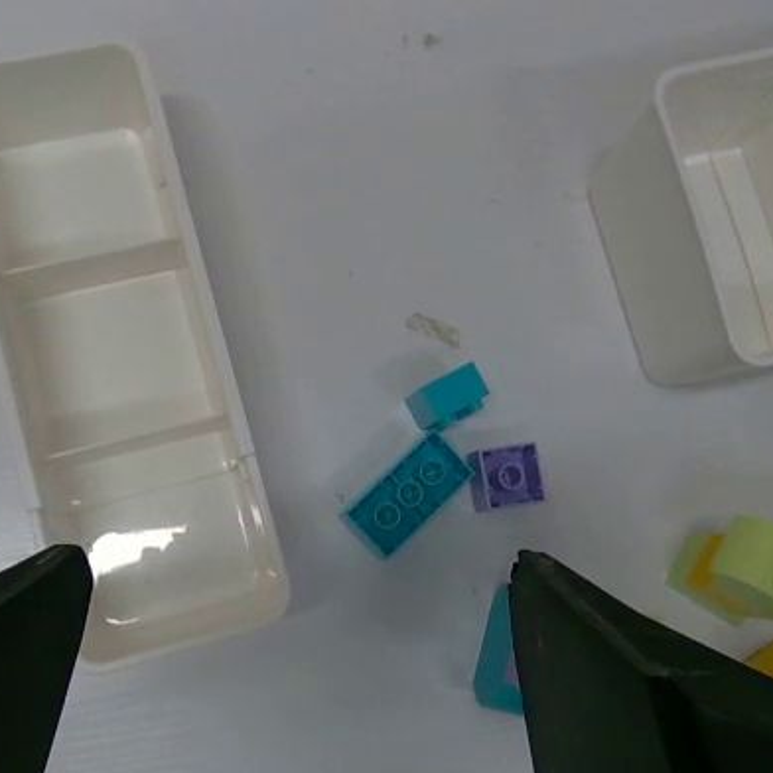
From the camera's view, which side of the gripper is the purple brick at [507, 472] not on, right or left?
left

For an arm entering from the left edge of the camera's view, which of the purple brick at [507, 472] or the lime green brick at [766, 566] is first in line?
the purple brick

